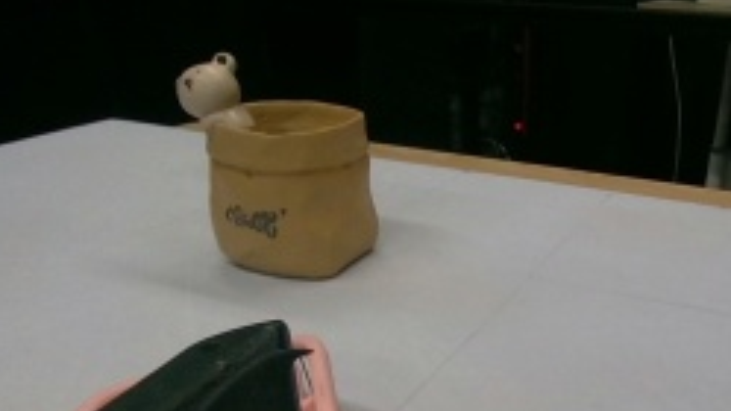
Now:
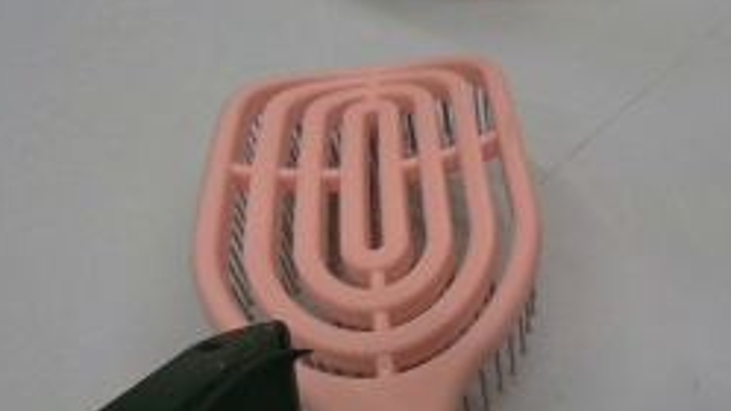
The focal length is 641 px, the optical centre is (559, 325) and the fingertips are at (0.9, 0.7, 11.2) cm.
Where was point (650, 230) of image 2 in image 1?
out of view
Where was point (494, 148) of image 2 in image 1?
[313, 410]
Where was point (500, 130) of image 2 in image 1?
[316, 395]
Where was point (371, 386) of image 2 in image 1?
out of view
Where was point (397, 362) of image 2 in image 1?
out of view
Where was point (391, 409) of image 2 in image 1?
out of view
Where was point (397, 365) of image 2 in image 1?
out of view
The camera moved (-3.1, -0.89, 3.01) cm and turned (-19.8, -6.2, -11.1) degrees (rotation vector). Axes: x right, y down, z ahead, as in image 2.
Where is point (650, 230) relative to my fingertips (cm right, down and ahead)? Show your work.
Same point in image 1: out of view, so can't triangulate
Estimated depth ≈ 19.5 cm
Right of the camera = (x − centre x) × depth ÷ focal length = (650 − 559) × 19.5 ÷ 641 = 2.8 cm
Down from the camera = (y − centre y) × depth ÷ focal length = (230 − 325) × 19.5 ÷ 641 = -2.9 cm
From the fingertips = (right, down, depth) − fingertips = (2.8, -2.9, 19.5) − (0.9, 0.7, 11.2) = (1.9, -3.6, 8.3) cm
Between the fingers? no
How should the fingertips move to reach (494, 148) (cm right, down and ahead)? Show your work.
Same point in image 1: (313, 410)
Lens distortion: small
With the camera's turn undone = (313, 410) rotated by (19.8, 6.2, 11.1) degrees = (395, 145)
Shift in x = 395 − 494 = -99 px
Pixels from centre = 395 − 559 = -164 px
Depth = (focal length × move right − pixels from centre × move ahead) ÷ shift = (641 × (-3.1) − (-164) × 3.01) ÷ (-99) = (-1987.1 − (-493.64)) ÷ (-99) = -1493.46 ÷ (-99) = 15.1 cm
Right of the camera = (x − centre x) × depth ÷ focal length = (494 − 559) × 15.1 ÷ 641 = -1.5 cm
Down from the camera = (y − centre y) × depth ÷ focal length = (148 − 325) × 15.1 ÷ 641 = -4.2 cm
From the fingertips = (right, down, depth) − fingertips = (-1.5, -4.2, 15.1) − (0.9, 0.7, 11.2) = (-2.4, -4.9, 3.9) cm
Between the fingers? no
